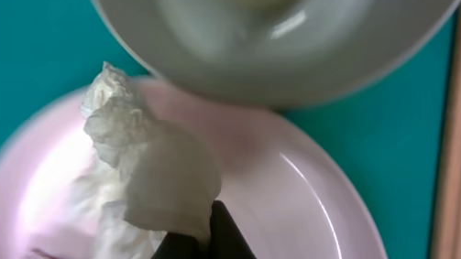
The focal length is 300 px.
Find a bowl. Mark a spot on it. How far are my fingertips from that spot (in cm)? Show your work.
Where the fingertips would meet: pixel (202, 216), depth ≈ 9.5 cm
Bowl: pixel (290, 55), depth ≈ 12.4 cm
Ahead = object depth − fingertip depth = 12.4 − 9.5 = 2.9 cm
Right of the fingertips ≈ 3.7 cm
Down from the fingertips ≈ -5.7 cm
Straight-line distance = √(ahead² + right² + down²) = √(2.9² + 3.7² + (-5.7)²) = 7.4 cm
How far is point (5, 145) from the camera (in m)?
0.161
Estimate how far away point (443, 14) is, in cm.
8.1
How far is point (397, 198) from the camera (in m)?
0.128
